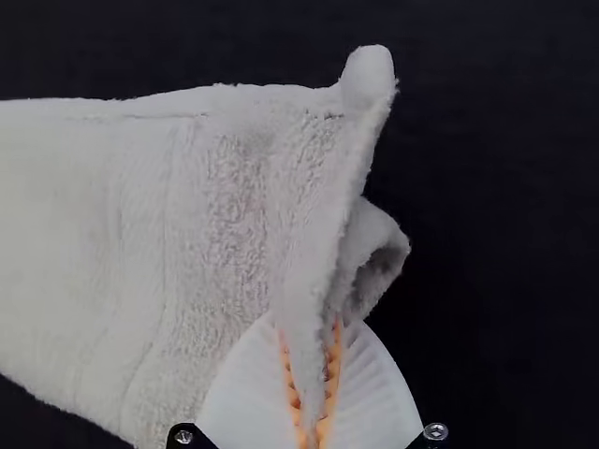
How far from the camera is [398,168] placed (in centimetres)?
15.7

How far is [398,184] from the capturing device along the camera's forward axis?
0.157 metres
